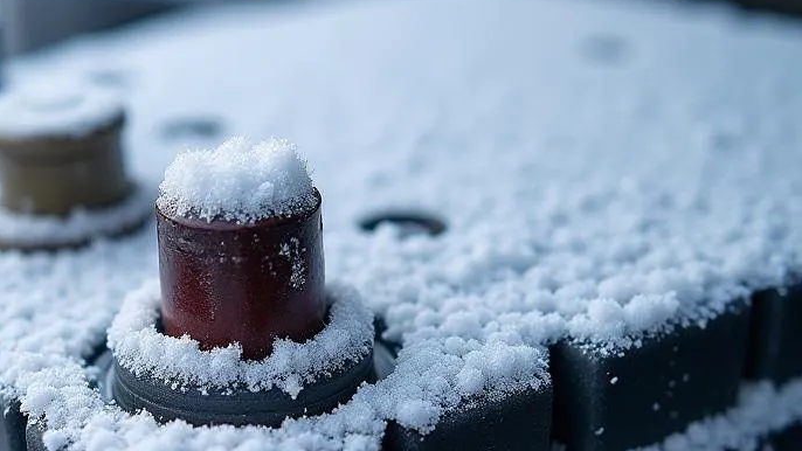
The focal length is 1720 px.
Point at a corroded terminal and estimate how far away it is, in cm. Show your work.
Location: (242, 247)
Opposite edges: (233, 139), (249, 356)
Size in the image = √((249 - 233)² + (356 - 139)²) = 218 px
Physical size ≈ 2.4 cm
Depth = focal length × physical size / size in the image = 1720 × 2.4 / 218 = 18.9 cm
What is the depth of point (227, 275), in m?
0.189
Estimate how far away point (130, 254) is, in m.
0.242
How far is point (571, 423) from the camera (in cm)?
20.8
